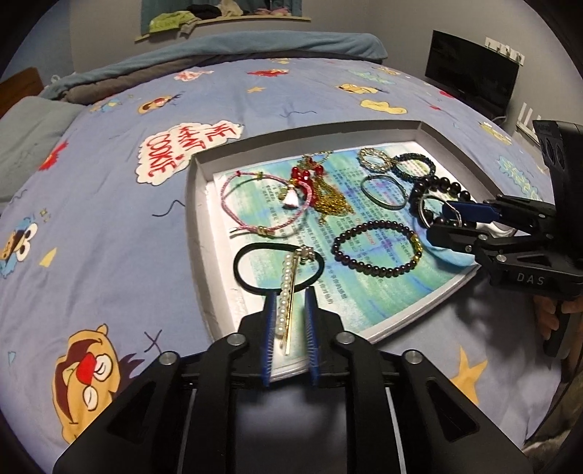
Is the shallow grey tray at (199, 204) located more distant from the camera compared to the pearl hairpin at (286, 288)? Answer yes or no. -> Yes.
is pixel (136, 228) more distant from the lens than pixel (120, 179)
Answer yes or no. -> No.
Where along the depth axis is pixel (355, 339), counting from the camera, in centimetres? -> 7.6 cm.
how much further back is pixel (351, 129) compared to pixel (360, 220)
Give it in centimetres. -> 4.9 cm.
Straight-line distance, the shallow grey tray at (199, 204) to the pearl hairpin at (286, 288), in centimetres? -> 9.4 cm.
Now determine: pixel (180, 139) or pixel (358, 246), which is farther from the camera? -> Pixel (180, 139).
